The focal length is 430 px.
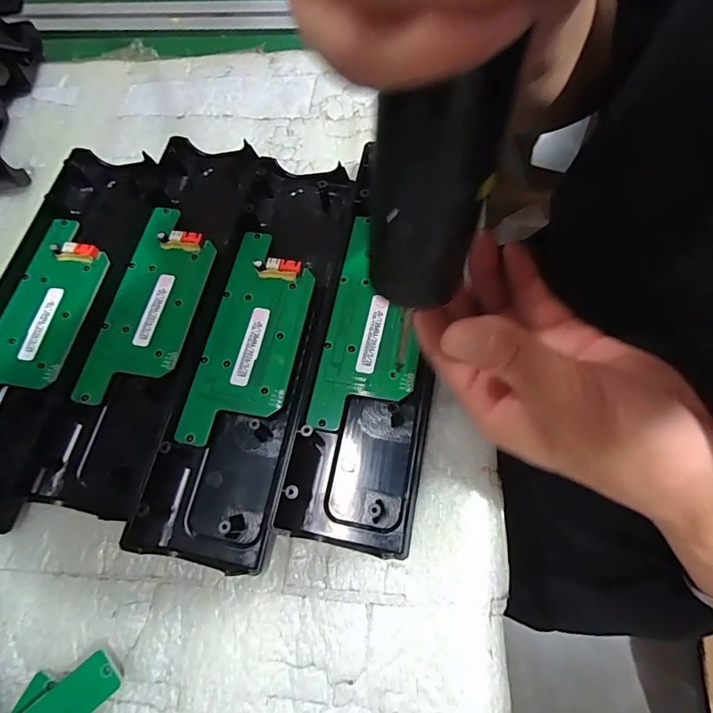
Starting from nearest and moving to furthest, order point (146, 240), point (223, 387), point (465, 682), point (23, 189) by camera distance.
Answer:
point (465, 682) < point (223, 387) < point (146, 240) < point (23, 189)

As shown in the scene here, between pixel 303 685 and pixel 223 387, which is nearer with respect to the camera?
pixel 303 685

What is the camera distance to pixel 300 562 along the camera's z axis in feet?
0.707

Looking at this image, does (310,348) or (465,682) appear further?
(310,348)

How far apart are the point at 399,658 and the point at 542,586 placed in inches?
5.81

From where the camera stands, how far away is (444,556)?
210 millimetres

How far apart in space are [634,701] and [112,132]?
1.221 m

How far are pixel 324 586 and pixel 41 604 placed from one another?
0.474ft

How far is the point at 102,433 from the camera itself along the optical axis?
23.9 cm

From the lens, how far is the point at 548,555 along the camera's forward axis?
0.309m

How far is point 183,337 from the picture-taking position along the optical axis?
0.255 metres

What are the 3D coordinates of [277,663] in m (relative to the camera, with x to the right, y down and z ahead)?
(-0.037, 0.145, 0.200)

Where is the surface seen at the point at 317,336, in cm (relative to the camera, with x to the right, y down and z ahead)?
(-2.3, -1.2, 25.1)

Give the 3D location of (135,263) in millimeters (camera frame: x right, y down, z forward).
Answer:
(-143, -60, 275)

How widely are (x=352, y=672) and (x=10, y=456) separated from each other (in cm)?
21.5

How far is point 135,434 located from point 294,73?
304 millimetres

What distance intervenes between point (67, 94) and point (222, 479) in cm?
35.2

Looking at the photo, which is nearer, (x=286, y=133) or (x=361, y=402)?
(x=361, y=402)

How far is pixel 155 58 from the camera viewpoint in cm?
37.5

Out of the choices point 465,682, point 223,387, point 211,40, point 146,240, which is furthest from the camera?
point 211,40

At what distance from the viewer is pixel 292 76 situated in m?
0.345

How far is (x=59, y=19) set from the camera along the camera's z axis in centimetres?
40.3

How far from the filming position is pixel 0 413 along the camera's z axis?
9.70 inches
